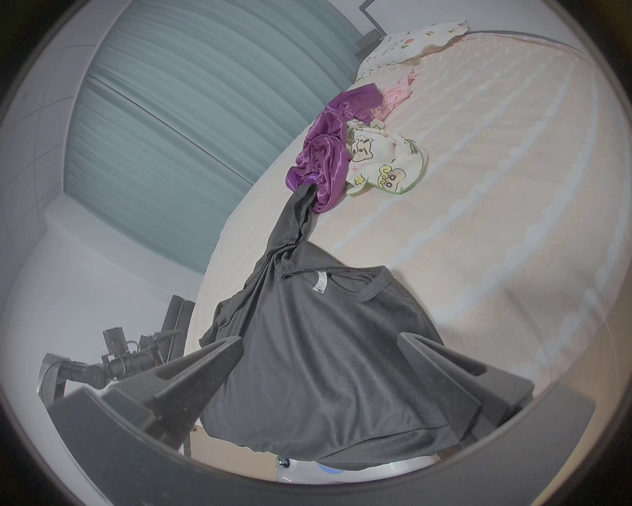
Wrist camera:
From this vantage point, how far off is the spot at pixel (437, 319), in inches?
4.8 in
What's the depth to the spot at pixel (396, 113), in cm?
31.3 cm
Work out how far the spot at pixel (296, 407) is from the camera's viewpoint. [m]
0.158 m
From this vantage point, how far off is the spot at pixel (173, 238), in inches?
70.3 in
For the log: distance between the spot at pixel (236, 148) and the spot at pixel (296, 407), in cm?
174.6 cm
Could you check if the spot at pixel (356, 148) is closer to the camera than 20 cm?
No
